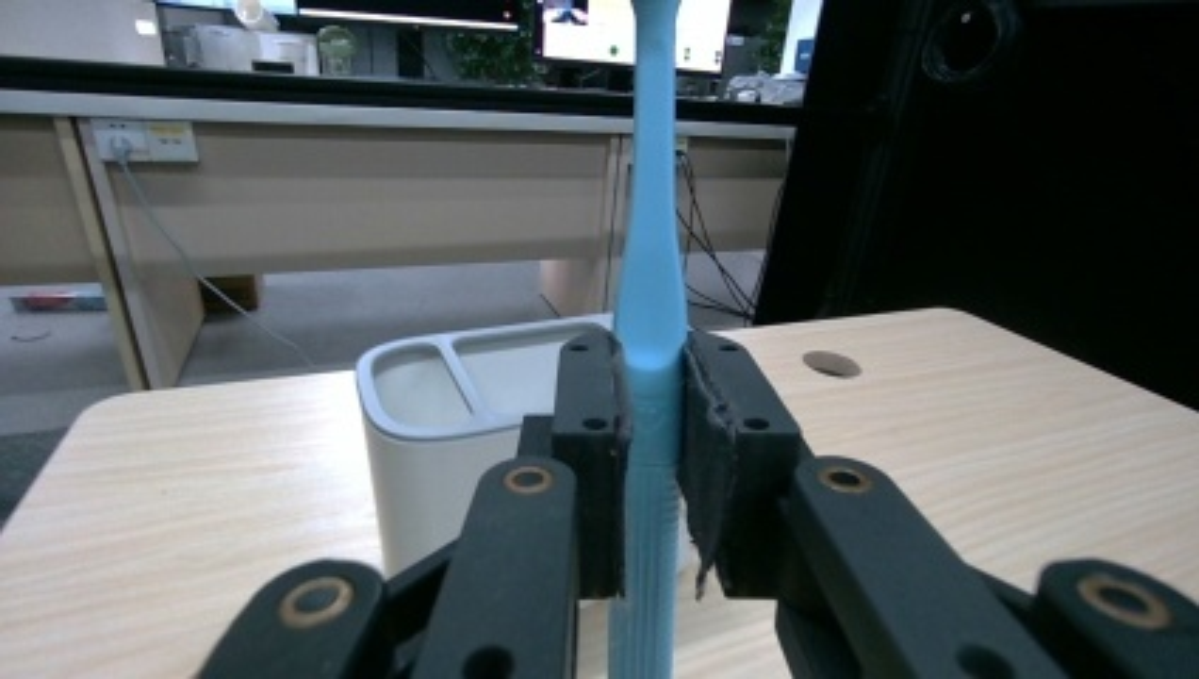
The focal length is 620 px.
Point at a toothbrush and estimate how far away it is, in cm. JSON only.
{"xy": [651, 298], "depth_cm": 9.8}
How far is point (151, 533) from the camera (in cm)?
29.5
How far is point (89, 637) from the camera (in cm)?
24.3
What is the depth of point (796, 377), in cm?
50.3
